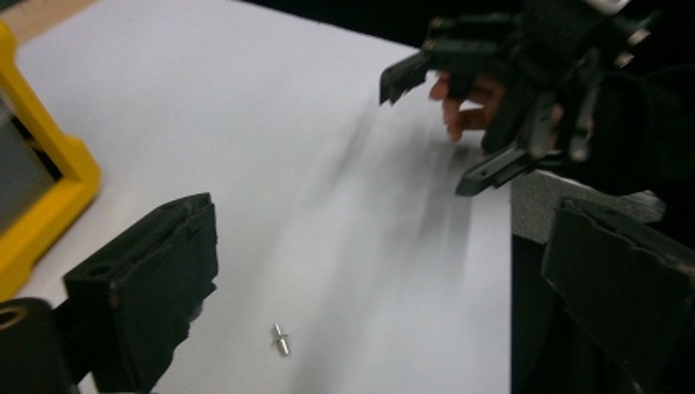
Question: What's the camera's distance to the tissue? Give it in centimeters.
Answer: No tissue in view

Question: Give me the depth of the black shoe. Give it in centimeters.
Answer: No black shoe in view

